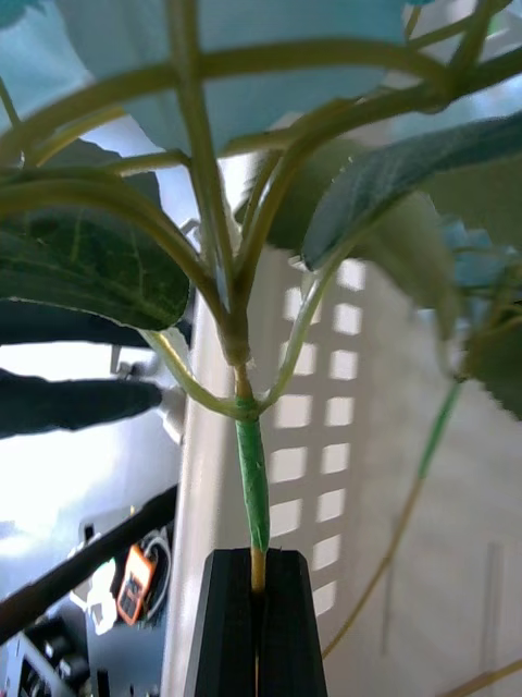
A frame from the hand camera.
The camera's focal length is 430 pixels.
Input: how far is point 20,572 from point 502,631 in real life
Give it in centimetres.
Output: 226.0 cm
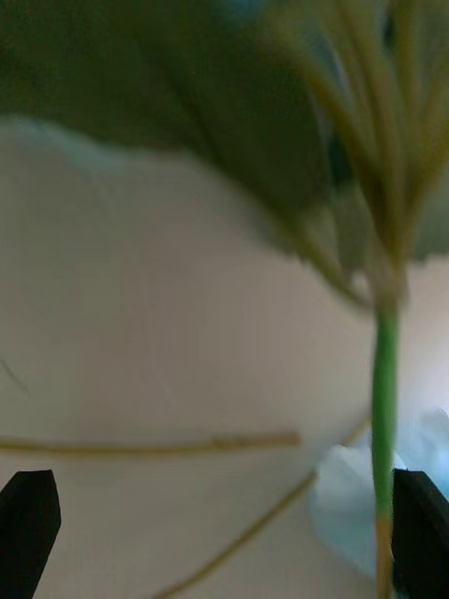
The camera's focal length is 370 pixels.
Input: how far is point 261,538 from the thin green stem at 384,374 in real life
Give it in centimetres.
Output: 8.8 cm
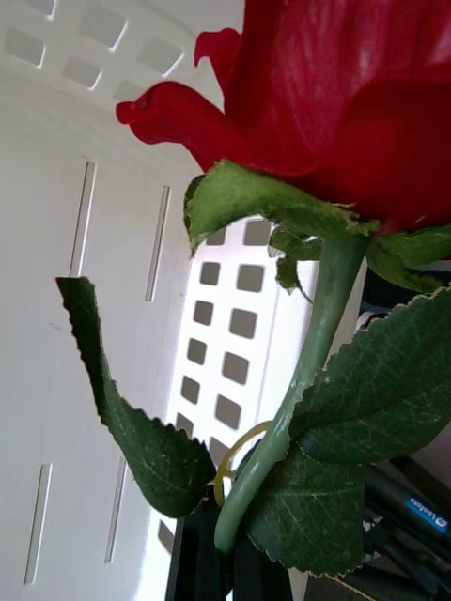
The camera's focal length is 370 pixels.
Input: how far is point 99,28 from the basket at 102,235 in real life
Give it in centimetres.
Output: 10.2 cm
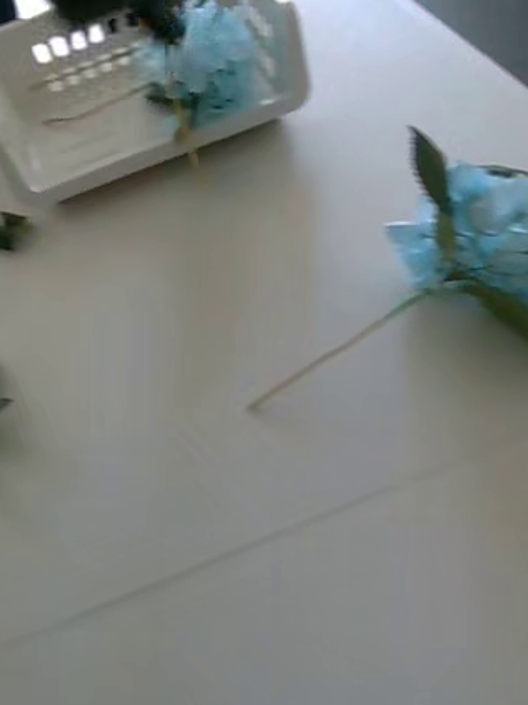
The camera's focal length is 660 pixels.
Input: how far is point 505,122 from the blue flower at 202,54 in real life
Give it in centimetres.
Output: 33.6 cm
